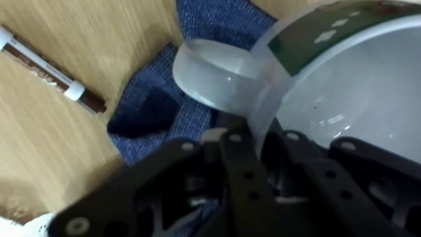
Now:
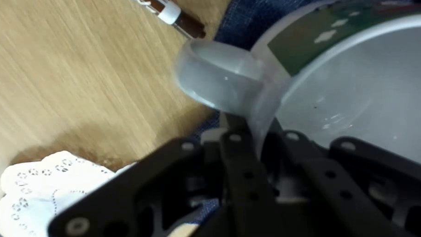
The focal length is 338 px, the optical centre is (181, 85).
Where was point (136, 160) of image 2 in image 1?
[46, 212]
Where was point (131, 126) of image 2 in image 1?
[41, 181]
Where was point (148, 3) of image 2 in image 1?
[54, 83]
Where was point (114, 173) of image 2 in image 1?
[24, 224]
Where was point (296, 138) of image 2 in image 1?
on the gripper
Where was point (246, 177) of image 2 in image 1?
on the gripper
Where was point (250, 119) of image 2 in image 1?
on the gripper
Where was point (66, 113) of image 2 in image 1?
out of view
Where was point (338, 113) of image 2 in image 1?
moved
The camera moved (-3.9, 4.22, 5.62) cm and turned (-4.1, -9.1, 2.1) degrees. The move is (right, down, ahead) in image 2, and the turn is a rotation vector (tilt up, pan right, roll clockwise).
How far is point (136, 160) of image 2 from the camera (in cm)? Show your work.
In image 1: (46, 212)
Lens distortion: small
Corrected for the turn = (46, 212) rotated by (4.1, 9.1, -2.1) degrees = (111, 183)
Parallax in x = 111 - 136 = -25 px
Pixels from centre = 111 - 181 = -70 px
Depth = (focal length * move right - pixels from centre * move ahead) / parallax = (338 * (-3.9) - (-70) * 5.62) / (-25) = (-1318.2 - (-393.4)) / (-25) = -924.8 / (-25) = 37.0 cm
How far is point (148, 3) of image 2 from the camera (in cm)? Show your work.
In image 1: (54, 83)
Lens distortion: small
Corrected for the turn = (54, 83) rotated by (4.1, 9.1, -2.1) degrees = (112, 63)
Parallax in y = 63 - 3 = 60 px
Pixels from centre = 63 - 85 = -22 px
Depth = (focal length * move down - pixels from centre * move ahead) / parallax = (338 * 4.22 - (-22) * 5.62) / 60 = (1426.36 - (-123.64)) / 60 = 1550 / 60 = 25.8 cm
